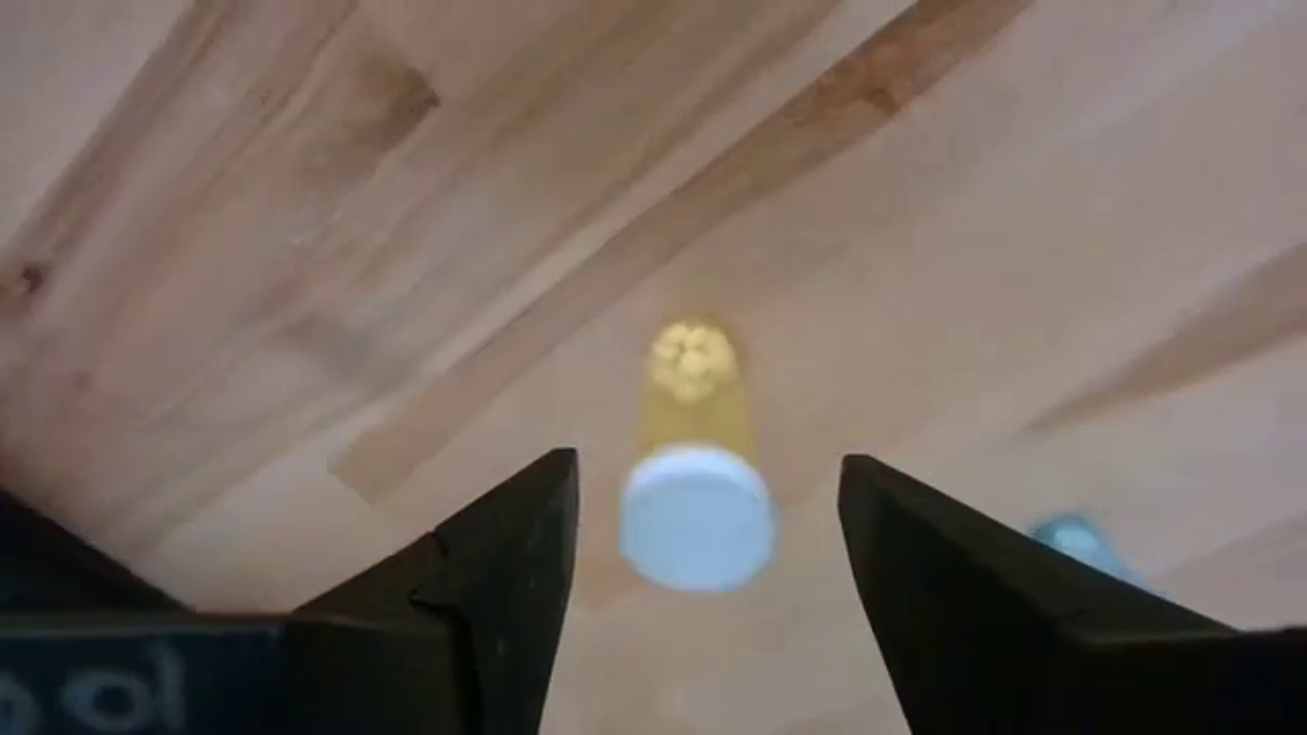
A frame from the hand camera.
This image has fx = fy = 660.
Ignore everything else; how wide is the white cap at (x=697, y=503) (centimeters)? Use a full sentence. From the image, the width of the white cap at (x=697, y=503) is estimated at 2.5 cm.
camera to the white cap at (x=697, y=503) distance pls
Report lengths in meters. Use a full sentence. The distance between the lens and the white cap at (x=697, y=503) is 0.103 m.
